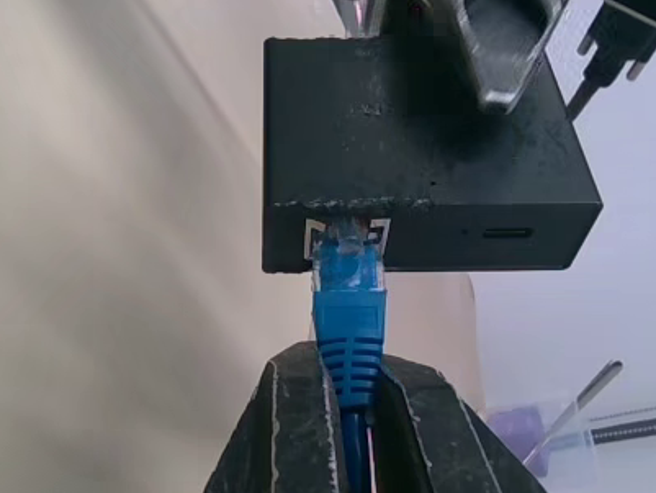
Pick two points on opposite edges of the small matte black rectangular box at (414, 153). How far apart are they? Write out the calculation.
True span: about 5.2 cm
Edge pixels: (266, 155), (581, 151)
Span in the image = sqrt((581 - 266)^2 + (155 - 151)^2) = 315 px
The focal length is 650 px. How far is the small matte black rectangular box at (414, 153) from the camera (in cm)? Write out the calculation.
Depth = focal length * true span / span in the image = 650 * 5.2 / 315 = 10.7 cm
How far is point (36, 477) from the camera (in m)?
0.177
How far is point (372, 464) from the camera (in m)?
0.084
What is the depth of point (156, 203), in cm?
26.4
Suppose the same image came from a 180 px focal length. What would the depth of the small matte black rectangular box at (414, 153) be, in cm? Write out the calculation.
Depth = focal length * true span / span in the image = 180 * 5.2 / 315 = 3.0 cm
